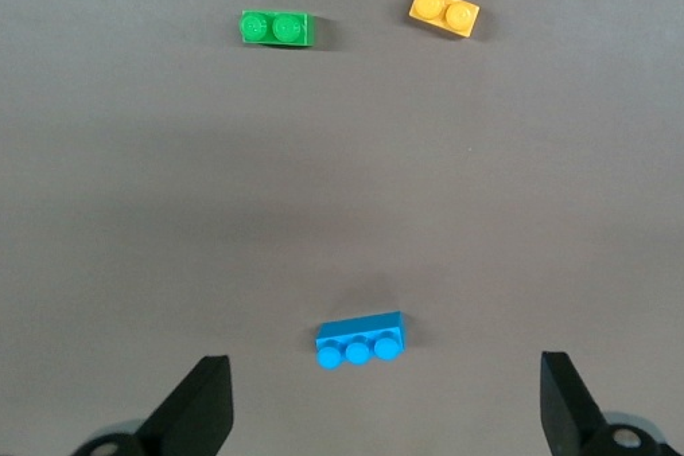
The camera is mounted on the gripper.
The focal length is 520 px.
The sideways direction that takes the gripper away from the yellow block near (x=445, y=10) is left.
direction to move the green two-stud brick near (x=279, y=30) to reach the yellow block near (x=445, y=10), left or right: right
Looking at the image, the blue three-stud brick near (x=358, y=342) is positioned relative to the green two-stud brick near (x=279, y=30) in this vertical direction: down.
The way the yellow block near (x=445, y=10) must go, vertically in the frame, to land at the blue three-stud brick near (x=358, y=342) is down.
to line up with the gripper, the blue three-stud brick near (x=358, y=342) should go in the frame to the right.
